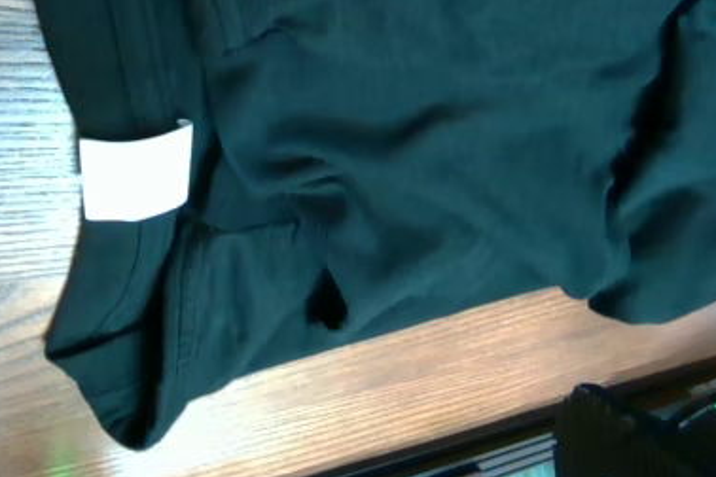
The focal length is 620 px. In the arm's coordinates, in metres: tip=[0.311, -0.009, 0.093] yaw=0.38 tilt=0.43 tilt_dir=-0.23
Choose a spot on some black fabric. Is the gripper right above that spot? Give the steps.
Black fabric: pixel (504, 52)
Where the gripper would land: (137, 89)
Gap right in the image ≈ 0.110 m
Gap up in the image ≈ -0.002 m
Image right, in the arm's axes = (cos(yaw), sin(yaw)) = (cos(0.38), sin(0.38)) = (0.929, 0.371)
Image up, in the arm's axes = (-sin(yaw), cos(yaw)) = (-0.371, 0.929)
Move = gap right × image right + gap up × image up = 0.110 × (0.929, 0.371) + (-0.002) × (-0.371, 0.929) = (0.103, 0.039) m
Goal = tip + move = (0.311, -0.009) + (0.103, 0.039) = (0.414, 0.030) m
Length of the move = √(0.103² + 0.039²) = 0.110 m
Lined up (within 0.02 m)? 0.110 ≥ 0.02, so no
